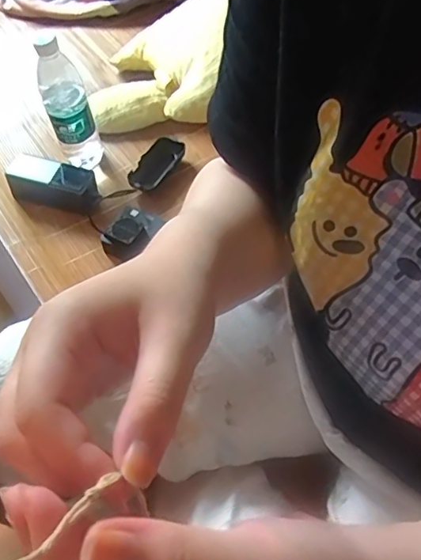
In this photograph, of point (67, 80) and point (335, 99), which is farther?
point (67, 80)

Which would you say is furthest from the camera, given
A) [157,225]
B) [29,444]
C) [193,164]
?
[193,164]

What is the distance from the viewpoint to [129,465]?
0.183 metres

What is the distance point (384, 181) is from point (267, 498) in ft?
1.082

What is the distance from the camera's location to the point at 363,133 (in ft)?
0.931

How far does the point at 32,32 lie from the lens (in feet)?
3.466

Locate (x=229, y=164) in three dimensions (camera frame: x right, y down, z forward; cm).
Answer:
(1.4, -8.7, 40.7)

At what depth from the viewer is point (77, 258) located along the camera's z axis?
0.771 m

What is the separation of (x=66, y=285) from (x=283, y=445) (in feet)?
1.274

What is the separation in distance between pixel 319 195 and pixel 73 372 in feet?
0.614

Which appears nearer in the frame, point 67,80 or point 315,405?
point 315,405

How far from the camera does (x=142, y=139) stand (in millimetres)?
879

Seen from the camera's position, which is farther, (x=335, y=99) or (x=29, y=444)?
(x=335, y=99)

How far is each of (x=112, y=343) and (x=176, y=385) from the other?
1.28 inches

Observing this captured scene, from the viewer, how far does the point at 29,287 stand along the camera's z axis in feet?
2.339

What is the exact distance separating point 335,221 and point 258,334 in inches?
7.74

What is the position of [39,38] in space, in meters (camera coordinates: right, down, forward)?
(-0.340, -0.482, 1.060)

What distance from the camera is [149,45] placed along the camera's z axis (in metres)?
0.928

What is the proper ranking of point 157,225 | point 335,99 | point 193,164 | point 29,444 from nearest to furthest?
point 29,444
point 335,99
point 157,225
point 193,164

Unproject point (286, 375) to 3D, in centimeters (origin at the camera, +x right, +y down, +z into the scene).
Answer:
(6.9, 8.6, 49.4)

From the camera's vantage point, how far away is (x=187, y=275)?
0.811 ft

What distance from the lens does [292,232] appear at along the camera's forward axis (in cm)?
35.9

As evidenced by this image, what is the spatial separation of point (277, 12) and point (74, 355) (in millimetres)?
205
